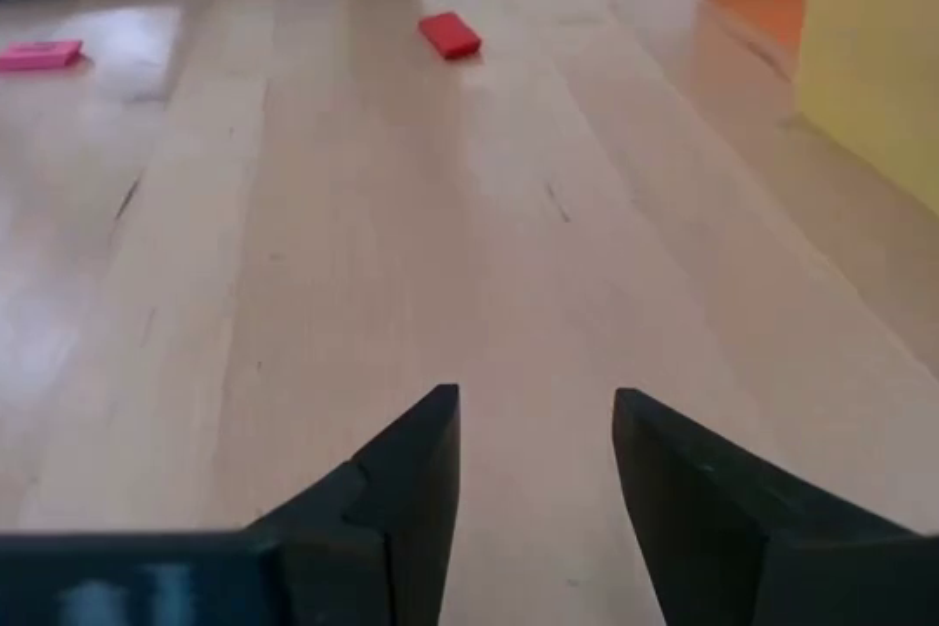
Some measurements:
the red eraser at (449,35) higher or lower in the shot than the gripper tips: Higher.
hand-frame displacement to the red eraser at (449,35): Left: 0.04 meters, up: 0.09 meters and forward: 0.23 meters.
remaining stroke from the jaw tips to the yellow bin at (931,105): 0.09 meters.
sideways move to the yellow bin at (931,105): Right: 0.12 meters.
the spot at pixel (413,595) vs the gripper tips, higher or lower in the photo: Lower.
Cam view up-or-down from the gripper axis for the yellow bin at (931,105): Up.
